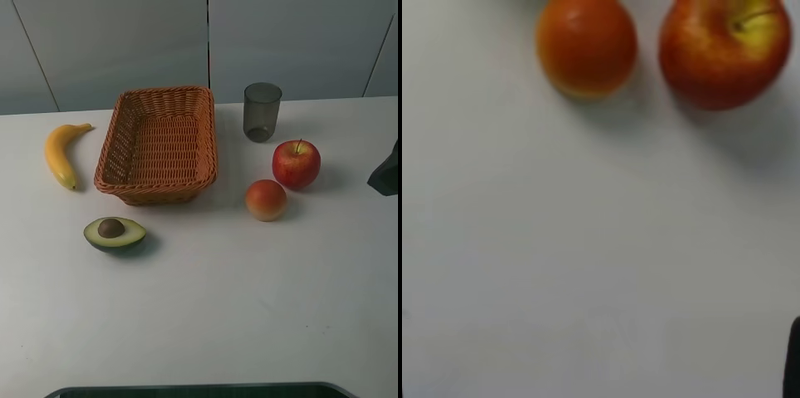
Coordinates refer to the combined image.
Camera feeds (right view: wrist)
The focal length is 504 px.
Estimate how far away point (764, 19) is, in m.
0.292
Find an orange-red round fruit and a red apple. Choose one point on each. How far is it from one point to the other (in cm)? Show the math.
Orange-red round fruit: at (586, 43), depth ≈ 29.2 cm
Red apple: at (724, 49), depth ≈ 29.3 cm
Gap across the image ≈ 8.0 cm
Depth gap = 29.3 - 29.2 = 0.1 cm
Total distance = √(gap across the image² + depth gap²) = √(8.0² + 0.1²) = 8.0 cm
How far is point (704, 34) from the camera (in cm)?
29.3
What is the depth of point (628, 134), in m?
0.354
